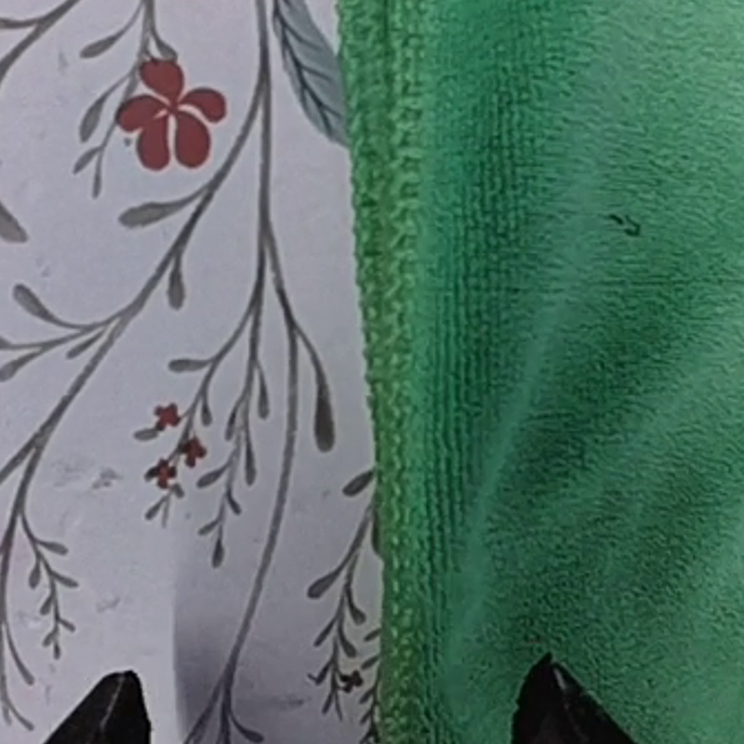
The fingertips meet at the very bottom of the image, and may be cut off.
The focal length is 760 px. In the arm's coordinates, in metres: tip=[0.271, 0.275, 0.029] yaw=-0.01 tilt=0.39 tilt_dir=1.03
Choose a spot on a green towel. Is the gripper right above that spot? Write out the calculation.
Green towel: at (658, 29)
Spot straight below the gripper: (305, 634)
Offset right in the image ≈ 0.061 m
Offset up in the image ≈ 0.097 m
Image right, in the arm's axes = (cos(yaw), sin(yaw)) = (cos(-0.01), sin(-0.01)) = (1.000, -0.010)
Image up, in the arm's axes = (-sin(yaw), cos(yaw)) = (0.010, 1.000)
Move = offset right · image right + offset up · image up = 0.061 · (1.000, -0.010) + 0.097 · (0.010, 1.000) = (0.062, 0.096) m
Target = tip + move = (0.271, 0.275) + (0.062, 0.096) = (0.333, 0.371) m
Length of the move = √(0.062² + 0.096²) = 0.114 m
Lined up (within 0.02 m)? 0.114 ≥ 0.02, so no
